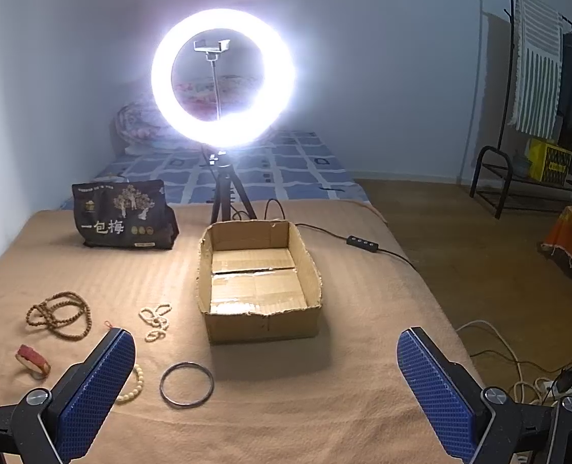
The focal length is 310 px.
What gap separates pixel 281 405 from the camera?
337 mm

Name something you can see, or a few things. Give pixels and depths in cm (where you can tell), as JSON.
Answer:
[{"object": "open empty cardboard box", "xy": [260, 280], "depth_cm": 54.0}, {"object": "dark metal bangle", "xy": [187, 384]}, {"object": "switch", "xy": [362, 241], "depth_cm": 65.5}]

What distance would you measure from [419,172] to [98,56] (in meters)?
2.00

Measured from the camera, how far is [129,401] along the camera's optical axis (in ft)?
1.04

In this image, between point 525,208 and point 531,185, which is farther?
point 531,185

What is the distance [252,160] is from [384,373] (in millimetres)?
991

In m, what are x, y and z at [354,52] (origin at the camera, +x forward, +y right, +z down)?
(1.591, 0.416, -1.055)

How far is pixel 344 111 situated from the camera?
5.838 feet

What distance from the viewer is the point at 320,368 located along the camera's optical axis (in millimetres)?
388

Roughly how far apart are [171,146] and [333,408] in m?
1.26

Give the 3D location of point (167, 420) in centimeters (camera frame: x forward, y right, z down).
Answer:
(30.4, -13.9, 22.5)

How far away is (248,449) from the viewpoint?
284mm

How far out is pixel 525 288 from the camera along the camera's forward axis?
1.04m

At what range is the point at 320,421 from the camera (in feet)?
1.05

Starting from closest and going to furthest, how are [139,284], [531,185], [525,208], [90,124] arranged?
[139,284] → [90,124] → [525,208] → [531,185]

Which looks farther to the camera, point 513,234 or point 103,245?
point 513,234

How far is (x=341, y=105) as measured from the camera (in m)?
1.76

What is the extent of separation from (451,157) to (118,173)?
2.05m
